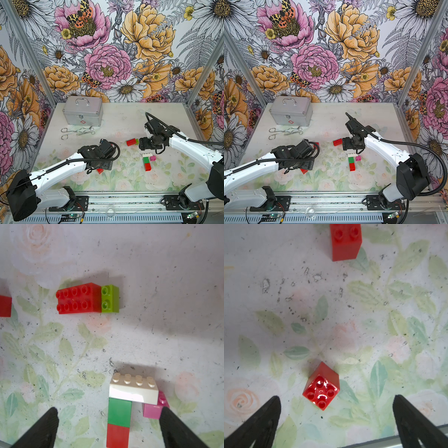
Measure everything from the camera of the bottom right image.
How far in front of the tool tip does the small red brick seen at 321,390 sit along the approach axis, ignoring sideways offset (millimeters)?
40 mm

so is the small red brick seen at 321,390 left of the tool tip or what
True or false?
true

